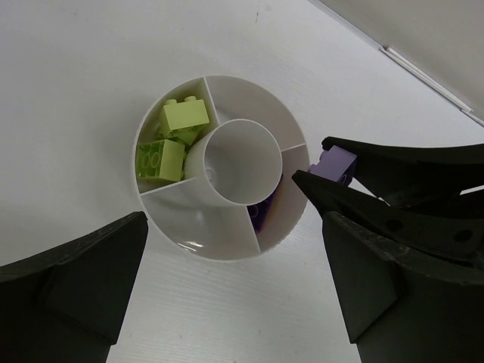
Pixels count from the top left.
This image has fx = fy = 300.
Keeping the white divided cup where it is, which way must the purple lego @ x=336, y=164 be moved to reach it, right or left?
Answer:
Left
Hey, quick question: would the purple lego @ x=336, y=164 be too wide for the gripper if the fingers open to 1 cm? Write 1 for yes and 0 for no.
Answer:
1
